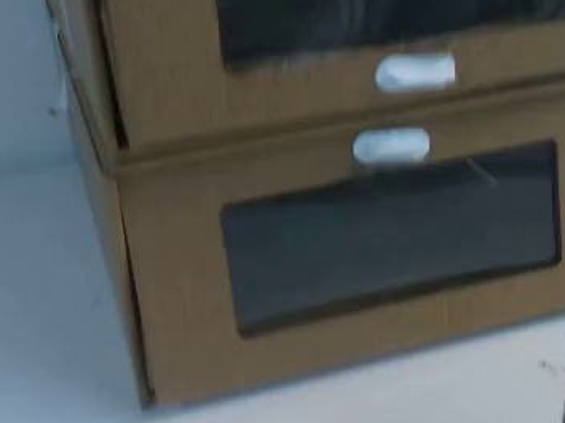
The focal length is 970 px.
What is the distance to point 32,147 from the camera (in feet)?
2.481

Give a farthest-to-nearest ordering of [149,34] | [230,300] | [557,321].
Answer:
[557,321]
[230,300]
[149,34]

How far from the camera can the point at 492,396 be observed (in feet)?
1.597

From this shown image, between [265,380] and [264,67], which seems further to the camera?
[265,380]

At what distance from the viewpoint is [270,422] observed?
48.2 cm

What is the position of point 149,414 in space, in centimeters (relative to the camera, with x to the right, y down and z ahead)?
(-6.7, 10.2, 49.3)

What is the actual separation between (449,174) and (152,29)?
17.1cm

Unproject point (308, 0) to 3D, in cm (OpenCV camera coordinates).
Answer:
(1.1, -9.1, 41.8)

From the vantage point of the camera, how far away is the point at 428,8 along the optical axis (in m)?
0.437

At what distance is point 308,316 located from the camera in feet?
1.619

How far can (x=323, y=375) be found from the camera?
0.510 m

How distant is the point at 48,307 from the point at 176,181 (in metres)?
0.187

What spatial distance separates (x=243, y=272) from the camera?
471mm

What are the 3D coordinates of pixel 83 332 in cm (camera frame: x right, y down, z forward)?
(-11.4, 7.0, 55.9)

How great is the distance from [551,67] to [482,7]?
0.051m

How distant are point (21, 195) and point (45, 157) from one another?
5.6 centimetres

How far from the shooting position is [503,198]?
0.501 m

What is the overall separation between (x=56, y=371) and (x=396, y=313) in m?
0.186

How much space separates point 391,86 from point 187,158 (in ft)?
0.326

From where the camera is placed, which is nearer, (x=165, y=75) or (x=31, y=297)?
(x=165, y=75)

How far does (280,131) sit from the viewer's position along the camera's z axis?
44.3 centimetres

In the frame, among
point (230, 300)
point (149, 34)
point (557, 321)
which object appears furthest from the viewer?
point (557, 321)

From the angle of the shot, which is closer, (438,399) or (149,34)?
(149,34)
